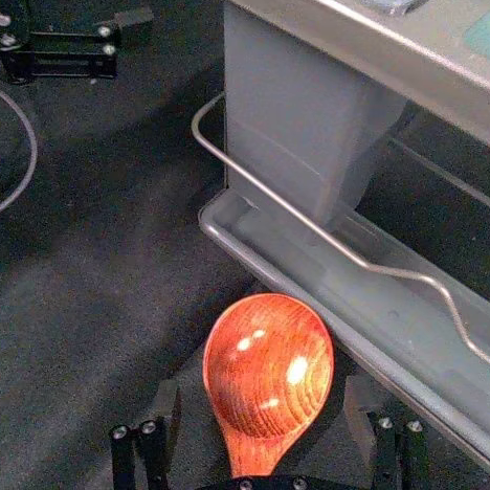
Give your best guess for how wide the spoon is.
Roughly 6.0 cm

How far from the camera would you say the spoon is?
Roughly 19.8 cm

